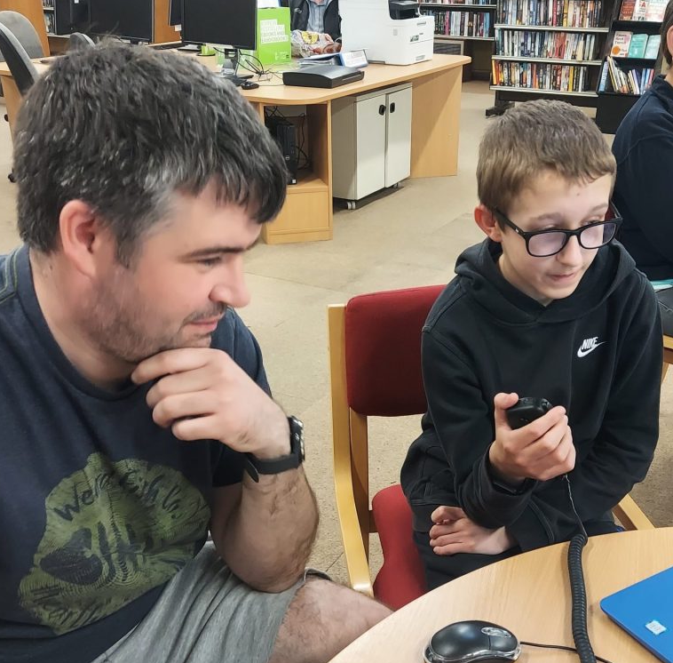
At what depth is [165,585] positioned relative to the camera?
112cm

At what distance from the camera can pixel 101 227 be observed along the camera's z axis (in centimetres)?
81

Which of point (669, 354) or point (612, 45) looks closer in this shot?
point (669, 354)

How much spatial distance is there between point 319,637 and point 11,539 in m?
0.44

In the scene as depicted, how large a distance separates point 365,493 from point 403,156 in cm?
377

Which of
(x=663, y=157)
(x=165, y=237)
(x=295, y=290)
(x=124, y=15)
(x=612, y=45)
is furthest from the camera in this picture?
(x=612, y=45)

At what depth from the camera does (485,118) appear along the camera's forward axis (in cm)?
680

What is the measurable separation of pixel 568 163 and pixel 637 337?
0.33 meters

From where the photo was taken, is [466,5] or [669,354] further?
[466,5]

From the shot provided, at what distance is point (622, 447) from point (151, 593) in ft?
2.64

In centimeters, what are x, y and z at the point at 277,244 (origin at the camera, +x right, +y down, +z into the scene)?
(-32, -48, 420)

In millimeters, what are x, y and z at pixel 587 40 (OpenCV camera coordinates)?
(2243, -2599, 6668)

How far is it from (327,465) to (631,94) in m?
5.06

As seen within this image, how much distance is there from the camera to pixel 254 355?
1.13 metres

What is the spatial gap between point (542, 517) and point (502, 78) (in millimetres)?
6647

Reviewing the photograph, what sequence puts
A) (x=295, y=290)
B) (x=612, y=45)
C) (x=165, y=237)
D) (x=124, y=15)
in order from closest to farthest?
(x=165, y=237) < (x=295, y=290) < (x=124, y=15) < (x=612, y=45)

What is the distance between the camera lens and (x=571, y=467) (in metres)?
1.00

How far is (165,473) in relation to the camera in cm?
102

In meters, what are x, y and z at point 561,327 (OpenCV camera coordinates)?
(0.37, -0.01, 1.24)

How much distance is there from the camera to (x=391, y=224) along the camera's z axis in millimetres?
4424

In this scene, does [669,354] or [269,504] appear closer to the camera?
[269,504]

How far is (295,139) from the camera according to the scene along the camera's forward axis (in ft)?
14.1

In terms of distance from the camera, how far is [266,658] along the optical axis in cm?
107
